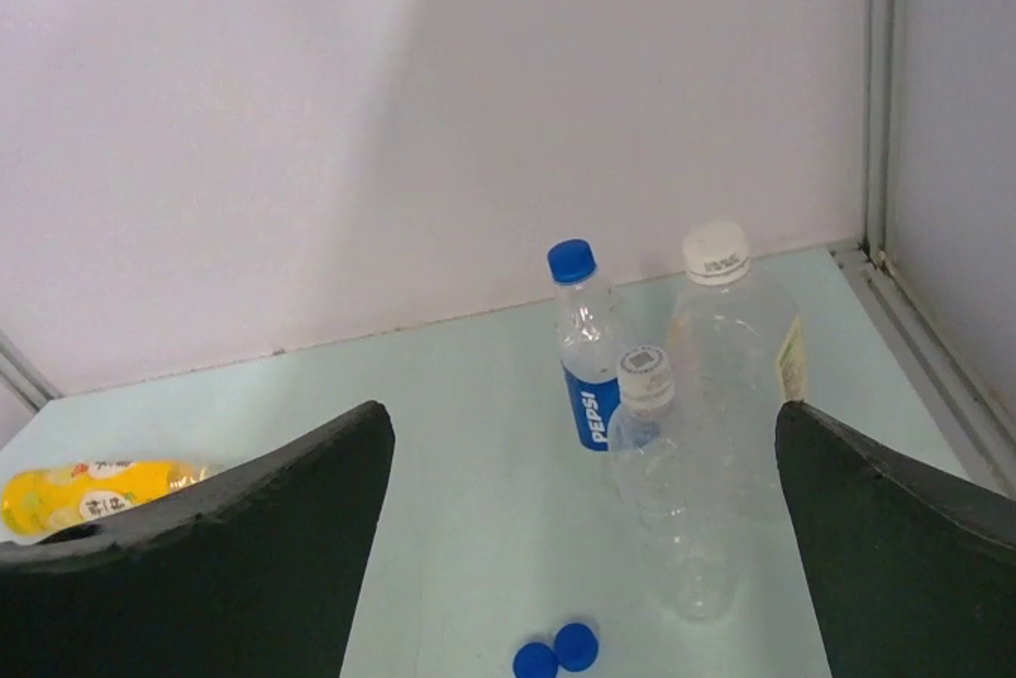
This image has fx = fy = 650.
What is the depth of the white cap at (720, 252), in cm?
38.6
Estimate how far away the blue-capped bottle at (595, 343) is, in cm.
45.9
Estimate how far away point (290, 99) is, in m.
0.708
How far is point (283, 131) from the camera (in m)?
0.728
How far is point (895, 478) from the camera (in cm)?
9.5
